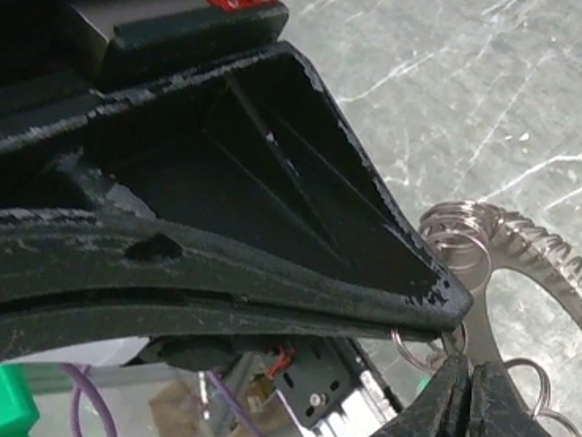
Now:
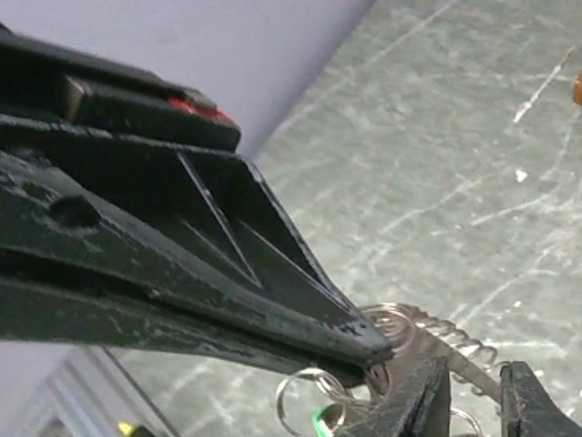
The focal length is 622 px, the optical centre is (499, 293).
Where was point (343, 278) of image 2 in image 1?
[480, 29]
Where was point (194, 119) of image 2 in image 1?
moved
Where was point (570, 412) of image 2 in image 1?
out of view
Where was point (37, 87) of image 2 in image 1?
moved
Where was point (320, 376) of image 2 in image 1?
moved
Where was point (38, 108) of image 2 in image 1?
moved
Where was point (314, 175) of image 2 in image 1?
out of view
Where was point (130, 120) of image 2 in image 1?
moved
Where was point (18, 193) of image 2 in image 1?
moved
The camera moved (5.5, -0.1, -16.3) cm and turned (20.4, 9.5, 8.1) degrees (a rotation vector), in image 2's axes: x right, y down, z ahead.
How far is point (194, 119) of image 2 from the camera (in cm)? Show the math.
Same point in image 1: it moved, so can't triangulate
Estimated depth ≈ 17.7 cm
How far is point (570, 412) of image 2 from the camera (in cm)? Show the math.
Same point in image 1: out of view, so can't triangulate
Estimated depth ≈ 54.0 cm
